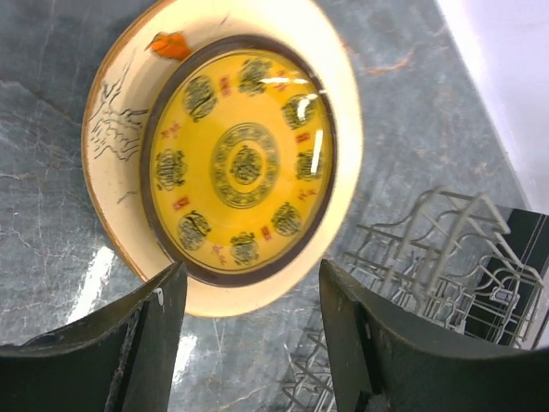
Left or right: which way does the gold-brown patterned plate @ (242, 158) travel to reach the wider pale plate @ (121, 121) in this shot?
left
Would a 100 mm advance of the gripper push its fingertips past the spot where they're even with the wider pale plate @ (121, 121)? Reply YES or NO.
YES.
